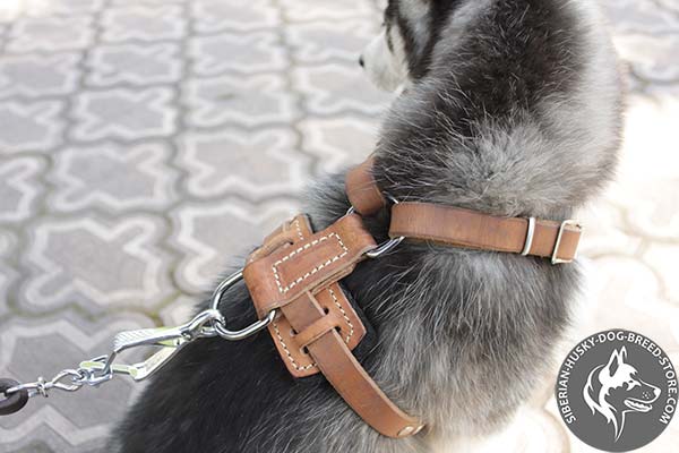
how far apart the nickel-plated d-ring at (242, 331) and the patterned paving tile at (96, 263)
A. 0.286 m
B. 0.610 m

B. 0.610 m

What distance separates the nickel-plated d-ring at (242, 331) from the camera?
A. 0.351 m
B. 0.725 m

B. 0.725 m

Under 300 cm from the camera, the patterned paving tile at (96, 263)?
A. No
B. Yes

B. Yes

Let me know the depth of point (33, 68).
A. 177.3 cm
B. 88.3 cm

A. 177.3 cm

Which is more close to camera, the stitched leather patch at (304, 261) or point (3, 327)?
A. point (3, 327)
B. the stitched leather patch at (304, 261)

B. the stitched leather patch at (304, 261)

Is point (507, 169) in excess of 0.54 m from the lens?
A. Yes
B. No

A. Yes

